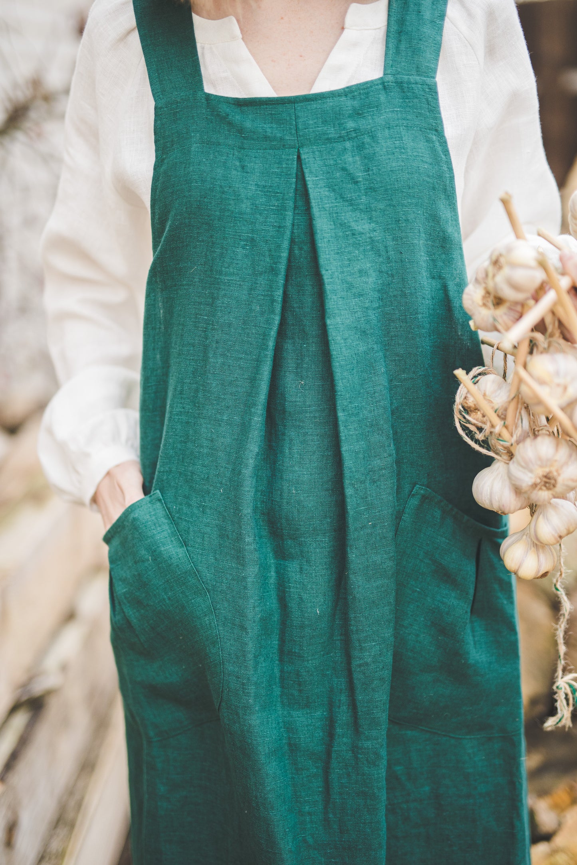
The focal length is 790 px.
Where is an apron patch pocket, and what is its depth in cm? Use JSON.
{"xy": [453, 625], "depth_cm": 87.1}
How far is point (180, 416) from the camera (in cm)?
87.8
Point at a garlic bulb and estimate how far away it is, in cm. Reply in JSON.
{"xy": [515, 271], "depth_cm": 63.6}
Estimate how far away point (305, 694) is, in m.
0.860
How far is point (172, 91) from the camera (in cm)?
83.2
